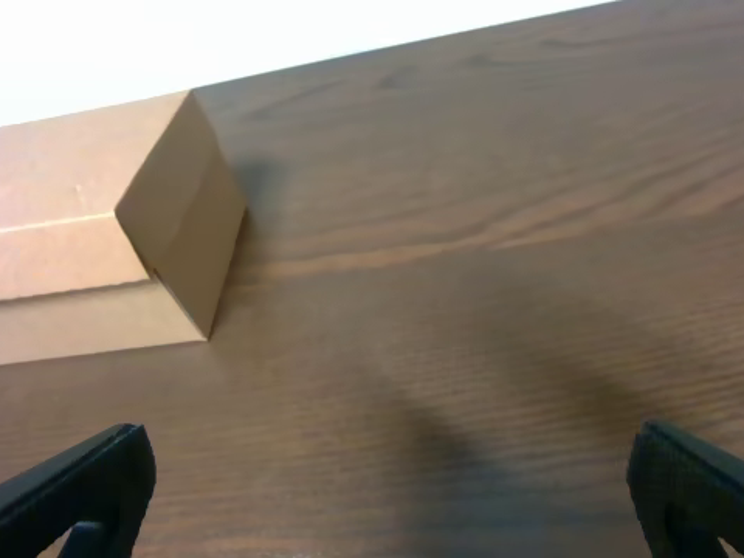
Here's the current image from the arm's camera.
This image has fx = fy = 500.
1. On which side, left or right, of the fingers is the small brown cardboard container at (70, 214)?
left
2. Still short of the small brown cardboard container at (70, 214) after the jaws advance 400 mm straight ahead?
Nope.
